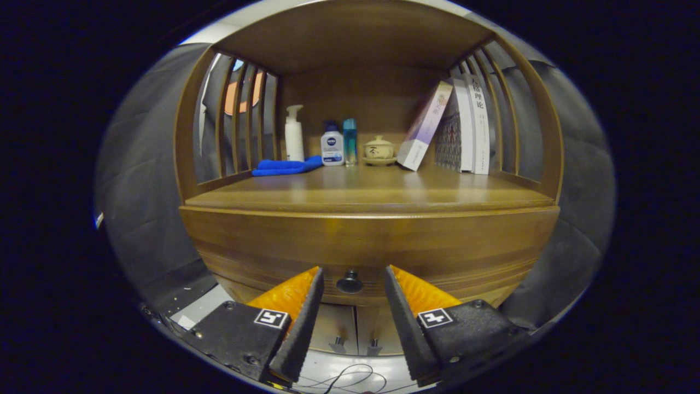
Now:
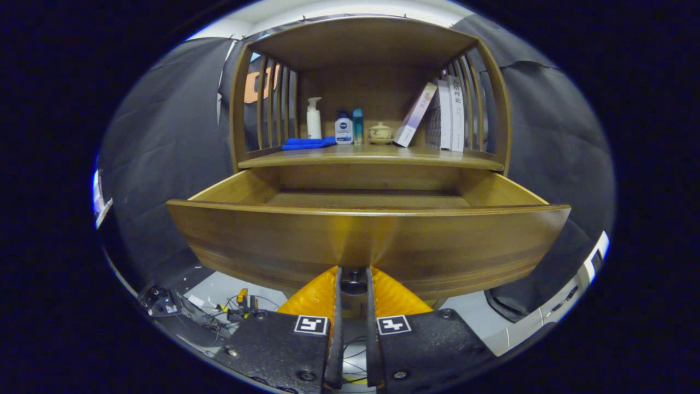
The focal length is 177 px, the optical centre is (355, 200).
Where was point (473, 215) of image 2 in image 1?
moved
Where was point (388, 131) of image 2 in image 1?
[389, 147]
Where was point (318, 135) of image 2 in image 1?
[299, 155]
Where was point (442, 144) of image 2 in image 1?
[462, 165]
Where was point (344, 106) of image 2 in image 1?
[333, 116]
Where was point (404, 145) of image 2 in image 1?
[413, 169]
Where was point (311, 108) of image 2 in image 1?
[291, 120]
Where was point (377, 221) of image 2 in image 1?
moved
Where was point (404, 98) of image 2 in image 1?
[409, 104]
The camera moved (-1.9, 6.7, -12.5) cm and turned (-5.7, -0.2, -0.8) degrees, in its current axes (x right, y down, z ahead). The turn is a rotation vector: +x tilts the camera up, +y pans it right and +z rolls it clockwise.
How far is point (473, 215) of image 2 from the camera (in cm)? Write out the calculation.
Same point in image 1: it moved, so can't triangulate
Depth ≈ 11.2 cm
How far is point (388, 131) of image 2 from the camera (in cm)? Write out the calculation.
Same point in image 1: (389, 147)
Lens distortion: too large to triangulate
Depth ≈ 49.3 cm
